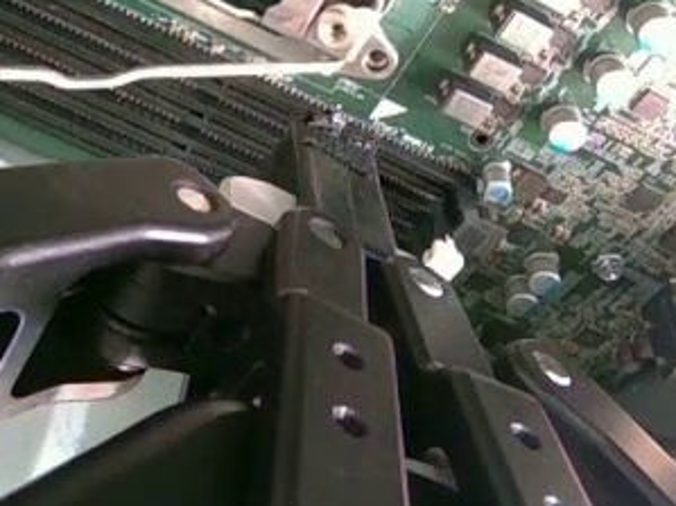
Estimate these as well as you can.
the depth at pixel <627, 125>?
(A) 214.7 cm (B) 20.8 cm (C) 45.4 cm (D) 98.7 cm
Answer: (B)
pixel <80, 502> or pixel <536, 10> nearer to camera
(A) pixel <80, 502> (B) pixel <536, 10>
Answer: (A)
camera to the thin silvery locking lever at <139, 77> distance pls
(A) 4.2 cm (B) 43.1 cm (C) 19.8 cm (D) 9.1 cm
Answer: (C)
